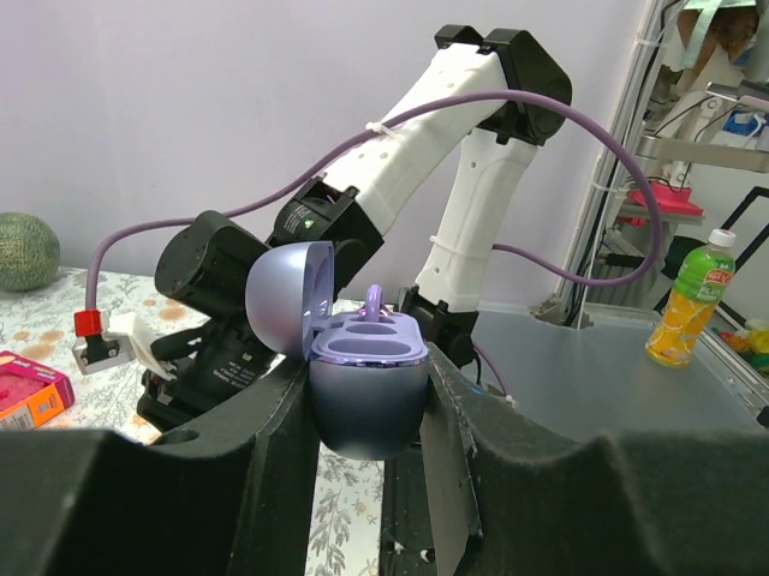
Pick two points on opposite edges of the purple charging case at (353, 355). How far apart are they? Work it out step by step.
Real size ~ 5.3 cm
Edges: (284, 246), (409, 445)
Size in the image = sqrt((409 - 284)**2 + (445 - 246)**2) = 235 px
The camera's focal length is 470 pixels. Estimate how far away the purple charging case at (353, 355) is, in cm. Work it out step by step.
Depth = focal length * real size / size in the image = 470 * 5.3 / 235 = 10.6 cm
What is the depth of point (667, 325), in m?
0.73
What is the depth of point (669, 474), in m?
0.03
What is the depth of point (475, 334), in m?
0.78
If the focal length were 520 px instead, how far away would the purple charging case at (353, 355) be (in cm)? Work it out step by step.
Depth = focal length * real size / size in the image = 520 * 5.3 / 235 = 11.7 cm
